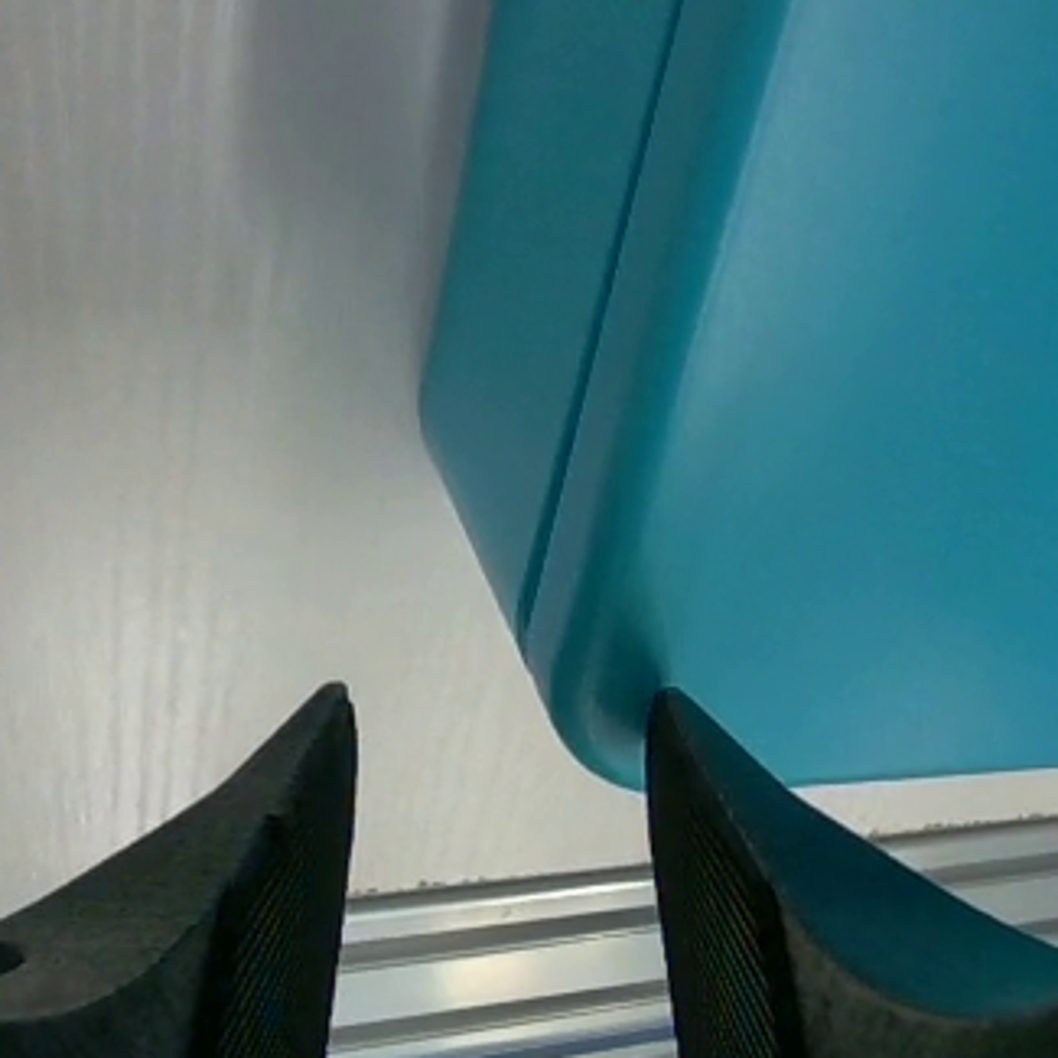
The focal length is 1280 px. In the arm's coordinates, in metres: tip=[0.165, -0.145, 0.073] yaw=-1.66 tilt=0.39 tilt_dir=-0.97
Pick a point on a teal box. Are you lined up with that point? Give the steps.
Teal box: pixel (997, 346)
Spot straight below the gripper: (375, 446)
Gap right in the picture ≈ 0.052 m
Gap up in the picture ≈ 0.044 m
Picture right, in the arm's axes = (cos(yaw), sin(yaw)) = (cos(-1.66), sin(-1.66)) = (-0.089, -0.996)
Picture up, in the arm's axes = (-sin(yaw), cos(yaw)) = (0.996, -0.089)
Move = gap right · picture right + gap up · picture up = 0.052 · (-0.089, -0.996) + 0.044 · (0.996, -0.089) = (0.039, -0.056) m
New position = tip + move = (0.165, -0.145) + (0.039, -0.056) = (0.204, -0.201) m
Length of the move = √(0.039² + (-0.056)²) = 0.068 m
Lined up (within 0.02 m)? 0.068 ≥ 0.02, so no
